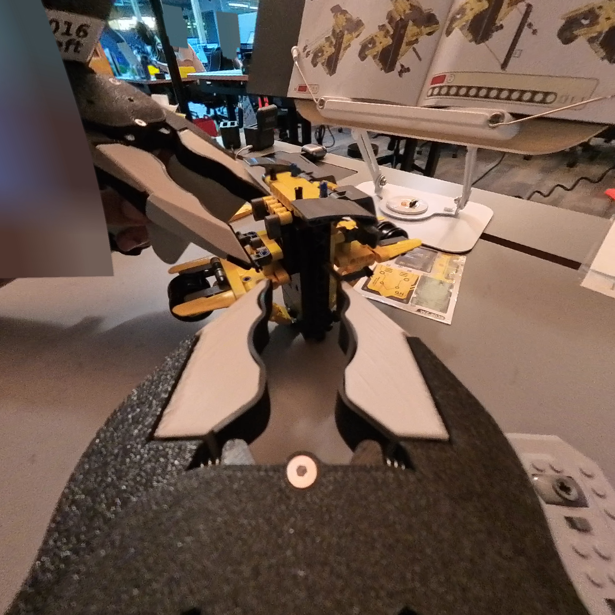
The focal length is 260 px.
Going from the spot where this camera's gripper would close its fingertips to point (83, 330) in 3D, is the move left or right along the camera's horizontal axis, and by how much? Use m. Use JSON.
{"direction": "left", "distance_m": 0.217}

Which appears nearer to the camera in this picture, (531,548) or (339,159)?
(531,548)

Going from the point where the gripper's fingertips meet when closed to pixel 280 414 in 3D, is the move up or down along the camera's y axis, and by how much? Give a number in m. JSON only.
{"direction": "down", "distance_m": 0.092}

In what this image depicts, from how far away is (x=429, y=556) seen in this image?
0.042 meters

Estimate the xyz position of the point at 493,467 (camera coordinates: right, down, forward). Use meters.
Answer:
(0.041, 0.035, 0.057)

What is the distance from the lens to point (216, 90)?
97.61 inches

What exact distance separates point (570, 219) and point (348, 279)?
16.61 inches

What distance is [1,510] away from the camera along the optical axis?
0.494 ft

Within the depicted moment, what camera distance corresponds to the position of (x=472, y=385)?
0.653ft

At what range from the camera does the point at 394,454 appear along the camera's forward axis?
6.5cm

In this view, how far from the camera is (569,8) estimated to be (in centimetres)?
18.2

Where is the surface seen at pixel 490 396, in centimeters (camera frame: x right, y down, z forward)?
(13.6, 6.6, 19.2)

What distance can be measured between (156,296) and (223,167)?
163 mm

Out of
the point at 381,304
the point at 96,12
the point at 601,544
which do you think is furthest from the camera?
the point at 381,304

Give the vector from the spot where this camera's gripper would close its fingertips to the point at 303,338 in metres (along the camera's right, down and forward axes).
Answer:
(-0.003, 0.043, 0.083)

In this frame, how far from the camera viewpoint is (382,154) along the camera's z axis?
2.944m

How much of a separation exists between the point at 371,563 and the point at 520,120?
29.6 cm

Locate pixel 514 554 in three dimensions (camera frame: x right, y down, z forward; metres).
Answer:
(0.033, 0.040, 0.042)

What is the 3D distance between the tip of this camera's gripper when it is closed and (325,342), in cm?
9.4

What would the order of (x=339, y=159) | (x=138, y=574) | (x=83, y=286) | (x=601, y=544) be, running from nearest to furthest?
1. (x=138, y=574)
2. (x=601, y=544)
3. (x=83, y=286)
4. (x=339, y=159)

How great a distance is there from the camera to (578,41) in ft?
0.605

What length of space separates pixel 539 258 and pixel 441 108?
213 millimetres

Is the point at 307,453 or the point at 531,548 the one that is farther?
the point at 307,453

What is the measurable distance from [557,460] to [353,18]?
41.5cm

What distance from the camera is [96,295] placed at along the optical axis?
11.21 inches

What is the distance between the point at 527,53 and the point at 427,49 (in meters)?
0.084

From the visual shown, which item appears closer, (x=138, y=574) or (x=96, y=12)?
(x=138, y=574)
